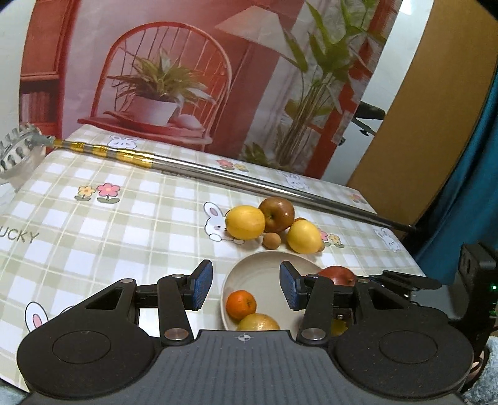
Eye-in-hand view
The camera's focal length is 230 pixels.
To drag the red apple near [339, 274] toward the centre of the photo, which way should it be pulled, left or right?
Left
If you widened the canvas to add room next to the big yellow fruit near [244, 221] on the side away from the red apple near [339, 274], which edge would you extend, left or right?
Left
If a depth map placed the big yellow fruit near [244, 221] at the distance where the red apple near [339, 274] really is, would the mapped distance for the big yellow fruit near [244, 221] be too low or too high?
Too low
With equal real widths, which would appear wider in the image: the big yellow fruit near [244, 221] or the red apple near [339, 274]?
The red apple
